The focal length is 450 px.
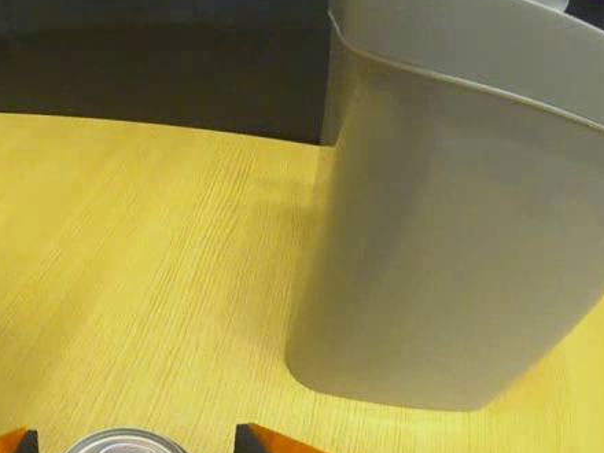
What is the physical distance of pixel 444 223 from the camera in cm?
21.2

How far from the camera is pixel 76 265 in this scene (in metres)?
0.362

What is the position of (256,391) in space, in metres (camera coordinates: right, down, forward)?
(-0.027, 0.138, 0.305)

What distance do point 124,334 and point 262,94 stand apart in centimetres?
39.4

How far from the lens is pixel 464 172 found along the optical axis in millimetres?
192

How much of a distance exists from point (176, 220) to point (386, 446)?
0.316m

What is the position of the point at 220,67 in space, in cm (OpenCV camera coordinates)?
(-9.1, -23.4, 53.2)

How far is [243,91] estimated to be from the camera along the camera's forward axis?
1.826 feet

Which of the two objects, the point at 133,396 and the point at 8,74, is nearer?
the point at 133,396

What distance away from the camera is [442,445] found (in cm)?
29.0

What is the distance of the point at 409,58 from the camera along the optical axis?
6.50 inches

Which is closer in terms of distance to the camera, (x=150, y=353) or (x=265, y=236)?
(x=150, y=353)

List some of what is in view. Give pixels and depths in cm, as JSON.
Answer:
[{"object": "bin", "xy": [470, 196], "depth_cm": 20.0}]

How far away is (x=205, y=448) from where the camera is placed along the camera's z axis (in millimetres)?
258

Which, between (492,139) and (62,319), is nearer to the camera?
(492,139)

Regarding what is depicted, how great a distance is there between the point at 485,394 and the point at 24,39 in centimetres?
72.4

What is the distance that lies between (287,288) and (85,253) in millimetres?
195

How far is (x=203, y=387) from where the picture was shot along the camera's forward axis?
0.978ft
